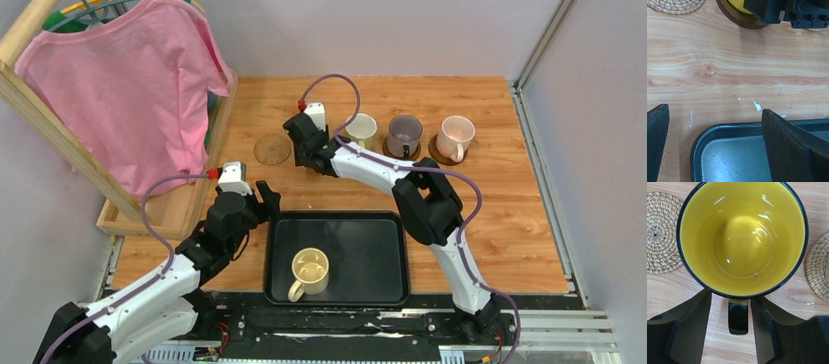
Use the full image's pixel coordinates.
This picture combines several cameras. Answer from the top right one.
In the photo, the dark coaster at (736,12) is found to the right of the gripper.
The fingertips would come level with the dark coaster at (736,12) after a forward move of 204 millimetres.
